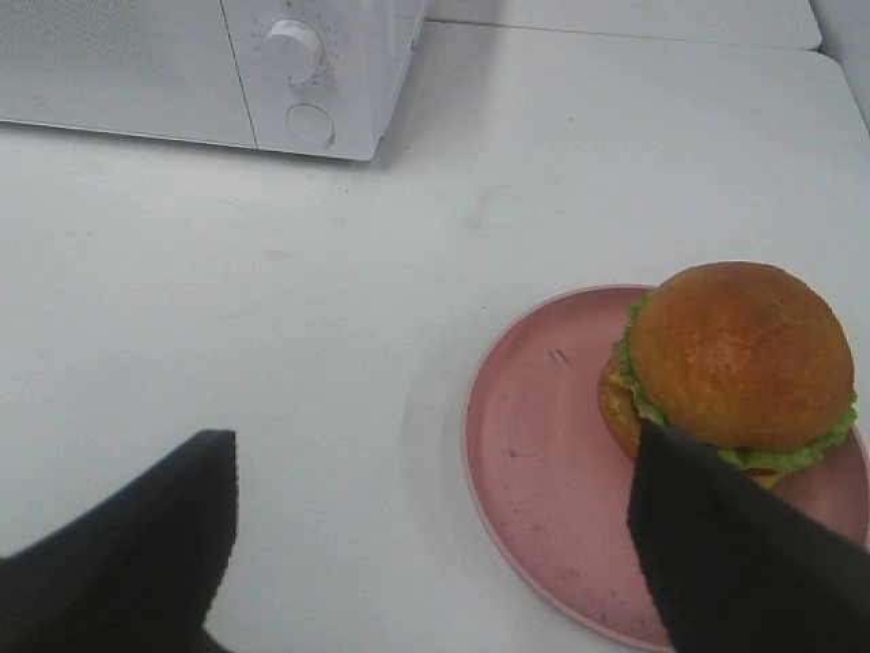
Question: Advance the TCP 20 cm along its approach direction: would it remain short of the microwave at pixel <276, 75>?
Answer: Yep

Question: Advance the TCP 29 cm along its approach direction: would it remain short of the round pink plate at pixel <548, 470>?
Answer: Nope

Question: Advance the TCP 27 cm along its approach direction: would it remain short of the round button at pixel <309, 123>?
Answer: Yep

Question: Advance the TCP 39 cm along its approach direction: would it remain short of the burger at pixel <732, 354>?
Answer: Nope

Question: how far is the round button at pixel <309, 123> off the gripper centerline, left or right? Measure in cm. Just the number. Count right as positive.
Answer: -8.3

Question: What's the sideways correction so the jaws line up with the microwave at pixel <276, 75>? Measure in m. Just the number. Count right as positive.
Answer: -0.097

